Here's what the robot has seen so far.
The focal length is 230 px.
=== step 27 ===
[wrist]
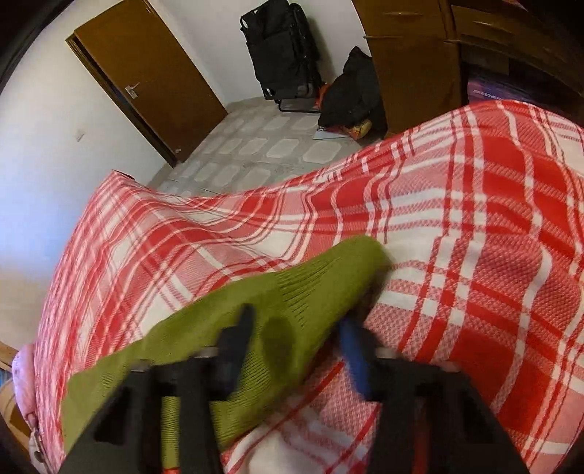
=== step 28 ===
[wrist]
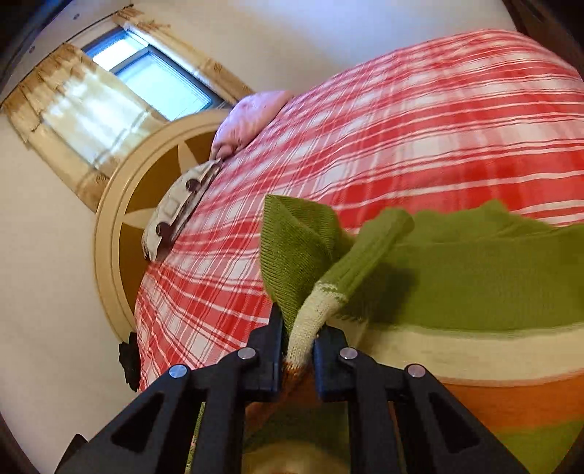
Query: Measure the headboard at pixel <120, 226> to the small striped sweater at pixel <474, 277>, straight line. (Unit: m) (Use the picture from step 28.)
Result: 1.454
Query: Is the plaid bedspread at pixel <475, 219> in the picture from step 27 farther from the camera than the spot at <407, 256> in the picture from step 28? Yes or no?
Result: no
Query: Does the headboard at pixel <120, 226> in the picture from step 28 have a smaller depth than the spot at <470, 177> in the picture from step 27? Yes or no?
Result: no
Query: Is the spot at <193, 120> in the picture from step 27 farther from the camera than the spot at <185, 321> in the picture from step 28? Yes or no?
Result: yes
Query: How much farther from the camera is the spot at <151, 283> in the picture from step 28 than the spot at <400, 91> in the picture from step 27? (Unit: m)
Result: 0.254
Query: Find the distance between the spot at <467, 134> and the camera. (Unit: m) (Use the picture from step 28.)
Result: 0.198
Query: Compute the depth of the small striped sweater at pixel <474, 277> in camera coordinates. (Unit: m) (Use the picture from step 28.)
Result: 0.129
